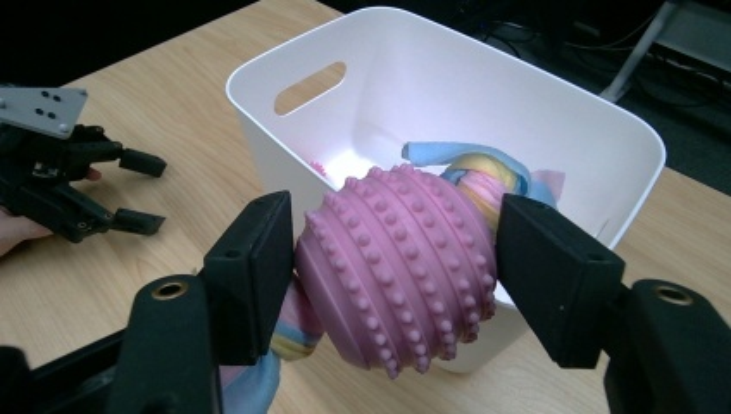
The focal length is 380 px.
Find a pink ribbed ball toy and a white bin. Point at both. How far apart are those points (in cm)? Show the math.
Pink ribbed ball toy: at (393, 256), depth: about 8.7 cm
White bin: at (430, 87), depth: about 35.3 cm
Difference across the image: about 13.6 cm
Depth difference = 35.3 - 8.7 = 26.6 cm
Distance = sqrt(difference across the image^2 + depth difference^2) = sqrt(13.6^2 + 26.6^2) = 29.9 cm
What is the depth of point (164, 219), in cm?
35.3
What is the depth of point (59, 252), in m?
0.35
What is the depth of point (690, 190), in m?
0.40
